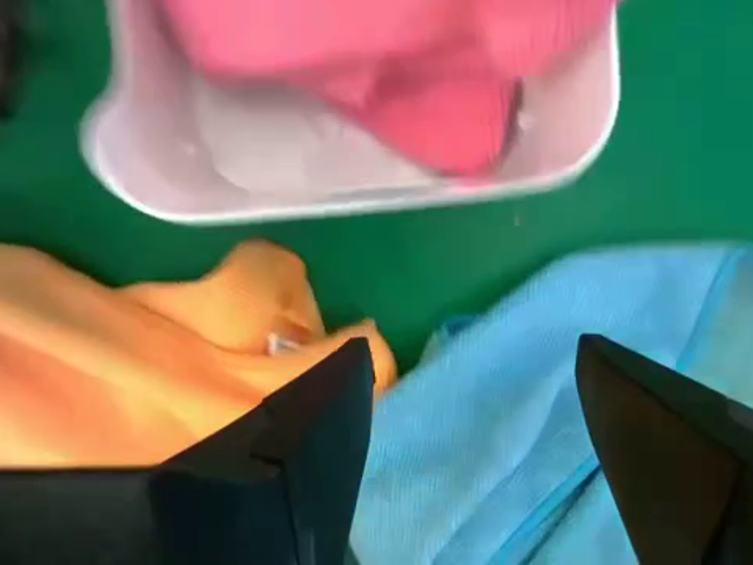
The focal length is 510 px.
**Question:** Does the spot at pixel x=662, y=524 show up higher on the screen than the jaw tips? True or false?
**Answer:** False.

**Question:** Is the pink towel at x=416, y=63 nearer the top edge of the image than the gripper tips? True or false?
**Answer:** True.

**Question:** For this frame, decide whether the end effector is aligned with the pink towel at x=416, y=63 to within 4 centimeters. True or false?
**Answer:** False.

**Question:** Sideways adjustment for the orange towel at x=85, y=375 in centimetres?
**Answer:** 14 centimeters left.

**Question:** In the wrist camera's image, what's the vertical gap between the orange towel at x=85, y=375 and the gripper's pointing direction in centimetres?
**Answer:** 4 centimeters down.

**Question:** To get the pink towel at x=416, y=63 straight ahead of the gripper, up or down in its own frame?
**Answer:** Up.

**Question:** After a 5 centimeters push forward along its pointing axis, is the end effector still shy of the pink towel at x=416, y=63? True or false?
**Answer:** True.

